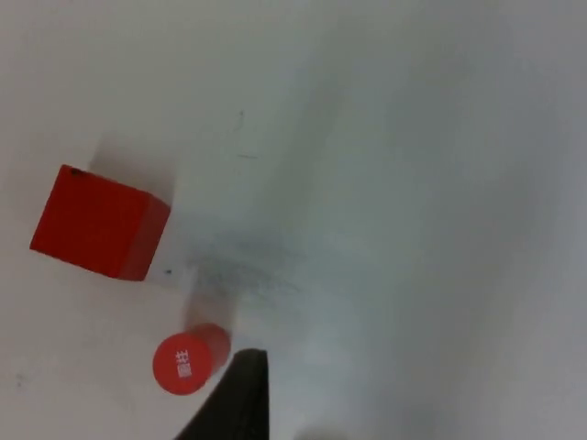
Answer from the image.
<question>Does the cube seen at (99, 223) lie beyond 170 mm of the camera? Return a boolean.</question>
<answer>true</answer>
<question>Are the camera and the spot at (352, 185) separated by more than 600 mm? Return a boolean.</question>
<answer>false</answer>
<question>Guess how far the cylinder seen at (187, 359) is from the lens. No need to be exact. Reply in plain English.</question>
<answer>Around 270 mm.</answer>
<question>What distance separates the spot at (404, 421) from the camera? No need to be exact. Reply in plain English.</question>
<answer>Looks like 318 mm.</answer>
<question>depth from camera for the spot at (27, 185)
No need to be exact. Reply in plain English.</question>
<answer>It's about 345 mm away.</answer>
